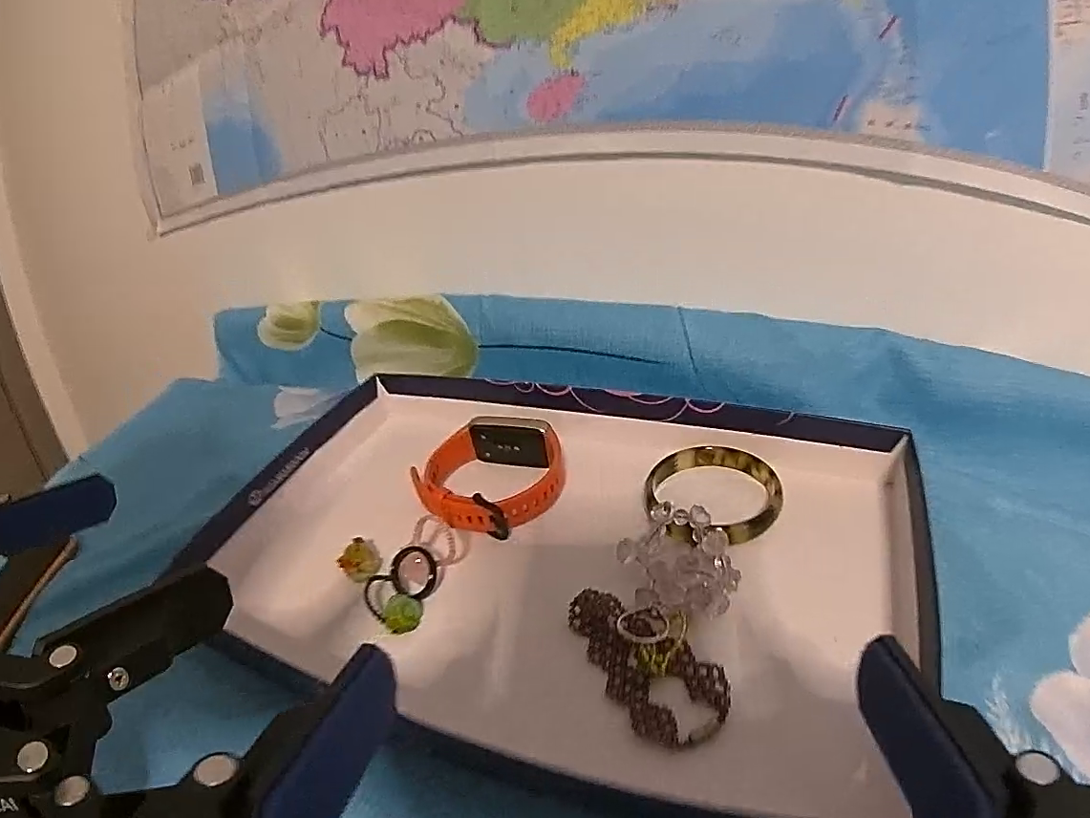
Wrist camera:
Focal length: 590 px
| estimated width of the orange watch (cm) | 6.7 |
| range to the green stone near [399, 613] (cm) | 20.8 |
| point-to-point distance the orange watch near [495, 441]–the green stone near [399, 613] (cm) | 10.5 |
